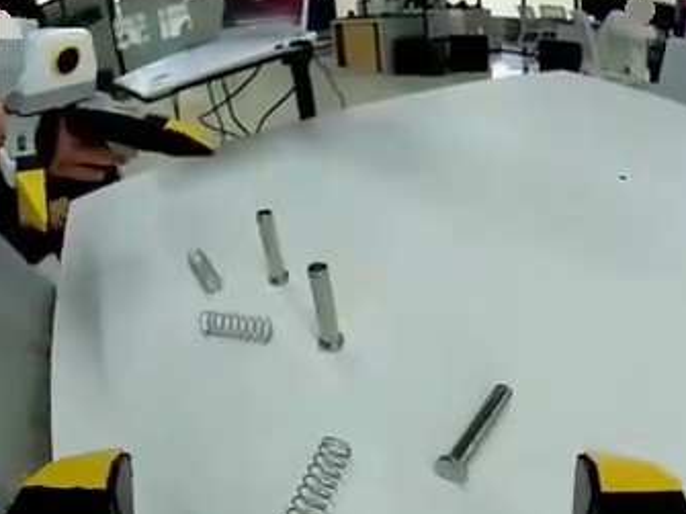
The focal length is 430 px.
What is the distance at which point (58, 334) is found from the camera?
306 millimetres

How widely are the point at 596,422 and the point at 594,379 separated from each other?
0.031m

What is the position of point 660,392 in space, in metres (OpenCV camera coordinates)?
(0.183, 0.075, 0.192)

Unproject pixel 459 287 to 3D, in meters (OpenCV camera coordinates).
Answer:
(0.082, 0.021, 0.298)

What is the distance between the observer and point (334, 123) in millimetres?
686

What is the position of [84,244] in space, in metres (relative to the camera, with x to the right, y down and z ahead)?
(-0.300, -0.017, 0.443)

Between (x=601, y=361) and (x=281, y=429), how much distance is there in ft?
0.622

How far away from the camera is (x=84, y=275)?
1.256ft

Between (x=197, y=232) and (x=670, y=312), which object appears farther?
(x=197, y=232)

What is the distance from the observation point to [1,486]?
0.568 feet

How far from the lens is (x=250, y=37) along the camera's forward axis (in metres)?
0.656

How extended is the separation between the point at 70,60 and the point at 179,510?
0.307 meters

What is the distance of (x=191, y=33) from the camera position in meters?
4.930

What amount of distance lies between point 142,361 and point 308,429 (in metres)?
0.134

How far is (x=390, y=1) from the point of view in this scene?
15.577 ft

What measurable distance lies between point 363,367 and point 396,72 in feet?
16.790

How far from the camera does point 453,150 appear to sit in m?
0.527

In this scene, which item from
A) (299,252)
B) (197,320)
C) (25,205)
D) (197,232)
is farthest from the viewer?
(197,232)

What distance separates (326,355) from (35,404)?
0.736ft

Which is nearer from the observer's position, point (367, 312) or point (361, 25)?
point (367, 312)

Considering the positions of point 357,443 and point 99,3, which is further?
point 99,3

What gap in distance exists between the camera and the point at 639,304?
0.254 meters

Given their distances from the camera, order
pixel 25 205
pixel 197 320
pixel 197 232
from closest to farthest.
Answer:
pixel 25 205
pixel 197 320
pixel 197 232
